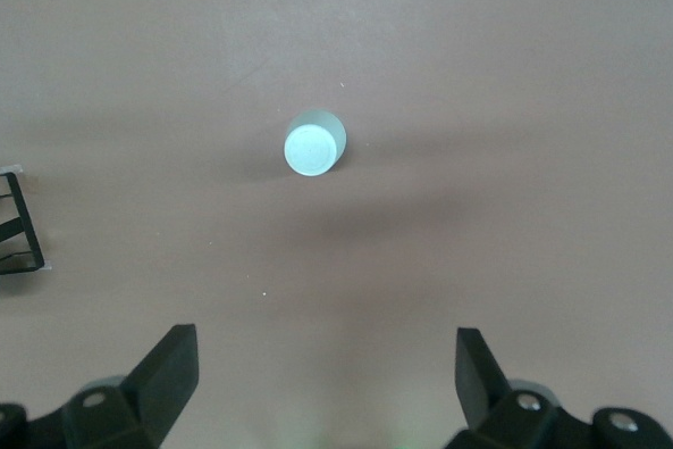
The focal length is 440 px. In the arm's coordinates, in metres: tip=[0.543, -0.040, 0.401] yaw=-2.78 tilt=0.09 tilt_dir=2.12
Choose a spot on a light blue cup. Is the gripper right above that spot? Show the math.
Light blue cup: pixel (316, 141)
Where the gripper would land: (343, 161)
Offset right in the picture: about -0.028 m
Offset up in the picture: about 0.036 m
Picture right, in the arm's axes = (cos(yaw), sin(yaw)) = (cos(-2.78), sin(-2.78)) = (-0.935, -0.354)
Picture up, in the arm's axes = (-sin(yaw), cos(yaw)) = (0.354, -0.935)
Move = offset right * picture right + offset up * picture up = -0.028 * (-0.935, -0.354) + 0.036 * (0.354, -0.935) = (0.039, -0.024) m
Goal = tip + move = (0.543, -0.040) + (0.039, -0.024) = (0.582, -0.064) m
Length of the move = sqrt(0.039^2 + (-0.024)^2) = 0.046 m
Lined up (within 0.02 m)? 0.046 >= 0.02, so no
